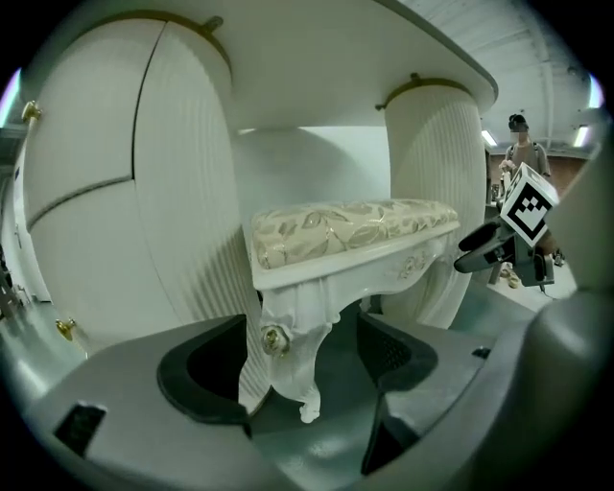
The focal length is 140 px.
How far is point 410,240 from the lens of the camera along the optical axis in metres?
0.12

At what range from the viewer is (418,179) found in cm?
28.4

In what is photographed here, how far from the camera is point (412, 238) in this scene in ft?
0.41

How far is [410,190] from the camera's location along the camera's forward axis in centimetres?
31.3

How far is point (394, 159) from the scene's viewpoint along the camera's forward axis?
12.68 inches

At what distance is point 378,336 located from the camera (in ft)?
0.20

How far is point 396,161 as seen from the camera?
0.32 meters

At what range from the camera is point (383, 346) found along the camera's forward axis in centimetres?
5.7

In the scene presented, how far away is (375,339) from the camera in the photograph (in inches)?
2.49
